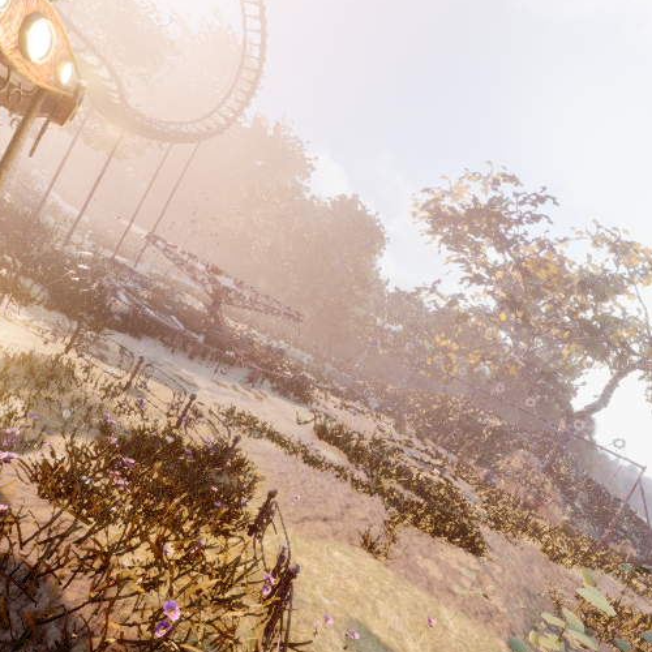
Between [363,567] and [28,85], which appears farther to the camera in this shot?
[363,567]

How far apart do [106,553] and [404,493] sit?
12.5 meters

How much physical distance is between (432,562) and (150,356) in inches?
461

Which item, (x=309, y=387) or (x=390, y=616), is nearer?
(x=390, y=616)

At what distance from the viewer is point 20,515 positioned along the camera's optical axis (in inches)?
184

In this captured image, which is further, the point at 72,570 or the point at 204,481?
the point at 204,481

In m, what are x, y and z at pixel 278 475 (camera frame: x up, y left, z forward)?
(-3.90, 1.24, 10.62)

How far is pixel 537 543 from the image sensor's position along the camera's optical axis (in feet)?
54.0

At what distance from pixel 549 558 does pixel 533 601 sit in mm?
4988

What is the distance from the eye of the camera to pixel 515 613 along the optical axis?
32.5ft

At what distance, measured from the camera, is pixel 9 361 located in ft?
30.3

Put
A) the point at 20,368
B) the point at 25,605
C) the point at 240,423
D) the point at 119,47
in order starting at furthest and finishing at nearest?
1. the point at 119,47
2. the point at 240,423
3. the point at 20,368
4. the point at 25,605

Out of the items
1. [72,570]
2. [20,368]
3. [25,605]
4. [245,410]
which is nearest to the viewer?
[25,605]

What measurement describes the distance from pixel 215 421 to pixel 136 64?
37729mm

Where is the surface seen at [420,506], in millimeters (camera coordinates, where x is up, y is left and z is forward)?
(-5894, -3058, 13248)

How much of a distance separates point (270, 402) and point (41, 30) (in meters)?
16.0

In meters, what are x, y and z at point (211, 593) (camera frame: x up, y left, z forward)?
(-3.16, 1.34, 4.73)

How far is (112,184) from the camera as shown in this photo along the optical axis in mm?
76325

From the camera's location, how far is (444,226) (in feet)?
138

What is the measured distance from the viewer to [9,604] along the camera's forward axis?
3345 mm

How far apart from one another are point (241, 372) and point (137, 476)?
1521 cm

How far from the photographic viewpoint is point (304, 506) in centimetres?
939

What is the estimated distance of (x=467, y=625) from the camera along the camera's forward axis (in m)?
8.04
